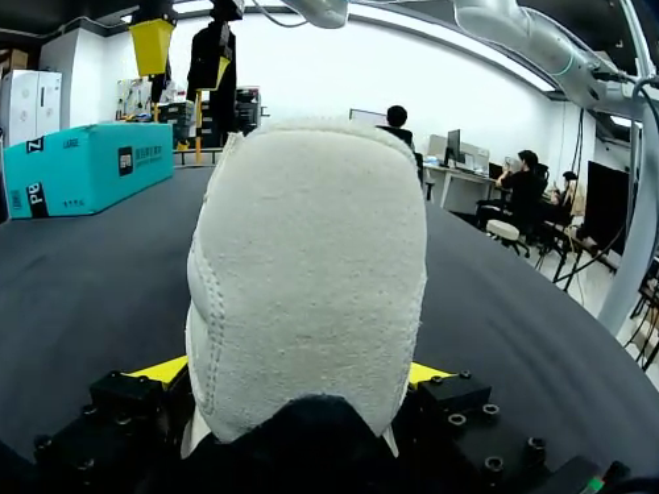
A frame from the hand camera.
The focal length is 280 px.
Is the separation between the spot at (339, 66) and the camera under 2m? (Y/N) N
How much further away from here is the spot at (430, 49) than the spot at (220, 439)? about 2.75m
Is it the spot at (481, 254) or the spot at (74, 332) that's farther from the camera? the spot at (481, 254)
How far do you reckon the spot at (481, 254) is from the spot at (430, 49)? about 3.76m
